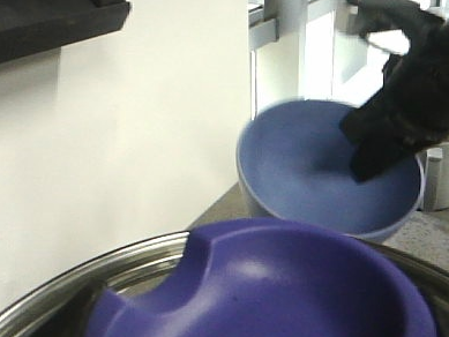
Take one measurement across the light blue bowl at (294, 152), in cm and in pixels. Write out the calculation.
True size ~ 15.8 cm
Edges: (238, 146), (423, 187)
Apparent size = sqrt((423 - 238)**2 + (187 - 146)**2) = 189 px
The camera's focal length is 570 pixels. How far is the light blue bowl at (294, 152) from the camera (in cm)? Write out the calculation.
Depth = focal length * true size / apparent size = 570 * 15.8 / 189 = 47.7 cm
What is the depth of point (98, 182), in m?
0.571
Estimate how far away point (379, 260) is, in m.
0.105
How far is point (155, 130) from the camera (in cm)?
64.9
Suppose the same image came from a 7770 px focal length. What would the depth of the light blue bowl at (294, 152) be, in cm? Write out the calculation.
Depth = focal length * true size / apparent size = 7770 * 15.8 / 189 = 649.6 cm
